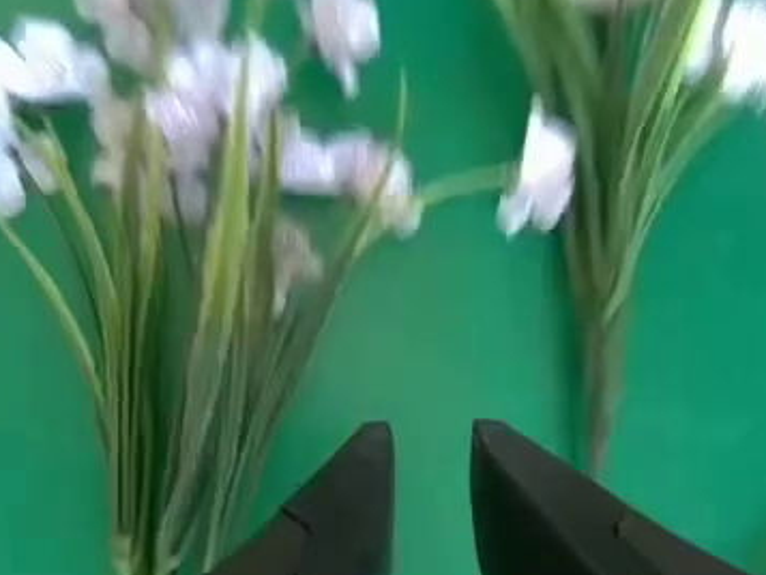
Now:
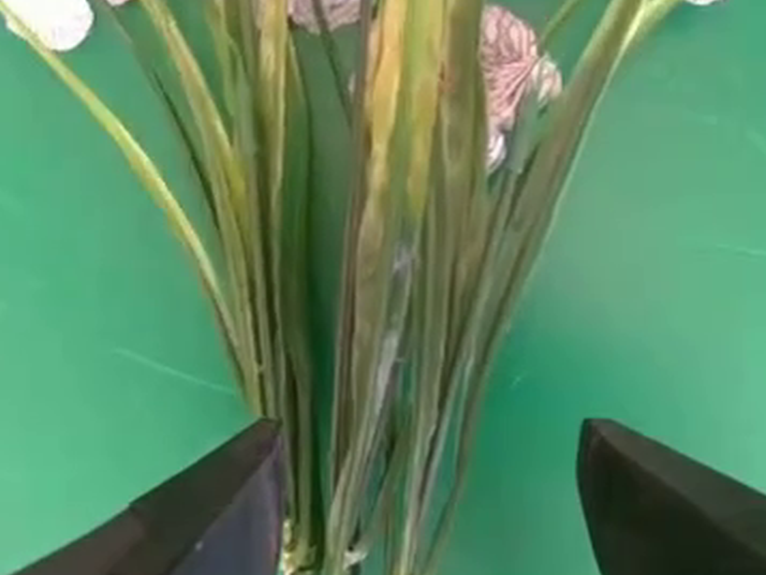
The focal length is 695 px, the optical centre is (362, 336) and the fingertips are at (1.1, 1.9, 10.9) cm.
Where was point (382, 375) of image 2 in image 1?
[201, 434]
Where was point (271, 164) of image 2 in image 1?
[140, 304]
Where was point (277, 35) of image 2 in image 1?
[152, 230]
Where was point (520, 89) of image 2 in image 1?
[294, 268]
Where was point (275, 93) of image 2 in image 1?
[148, 264]
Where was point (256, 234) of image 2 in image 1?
[126, 347]
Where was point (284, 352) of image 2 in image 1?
[136, 422]
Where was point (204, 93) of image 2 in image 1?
[101, 257]
